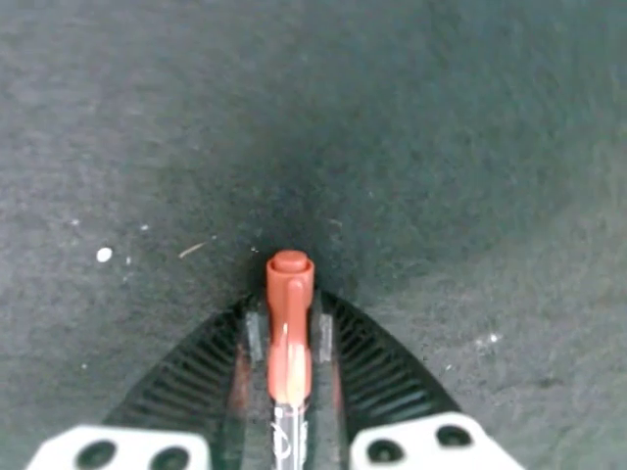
How far does the camera sit from the red pen @ <291, 343>, in centimetres? Reply in plain English.
Answer: The distance from the camera to the red pen @ <291, 343> comes out to 11.6 cm.
Range to the surface at <601, 321>, in centimetres? Reply in plain English.
Answer: The estimated depth of the surface at <601, 321> from the camera is 15.0 cm.
Compute the depth of the surface at <505, 91> in camera coordinates. Report lengths in centimetres. Reply in plain English.
Answer: From the viewpoint of this photo, the surface at <505, 91> is 12.1 cm away.
Where along the depth axis is the surface at <366, 234>, counting from the camera, in centimetres? Reply in plain English.
Answer: Measured from the camera, the surface at <366, 234> is 12.7 cm away.
If I'm looking through this camera, how far away is the surface at <575, 206>, in centimetres? Reply in plain English.
Answer: From the lens, the surface at <575, 206> is about 13.6 cm away.
How far does the surface at <313, 244> lie from the point of view of this shot, in centimetres? Reply in plain English.
Answer: The surface at <313, 244> is at a depth of 12.5 cm.
Checking: how far is the surface at <483, 228> from my camera right now, in centimetres? Reply in plain English.
Answer: The surface at <483, 228> sits 13.3 cm from the camera.
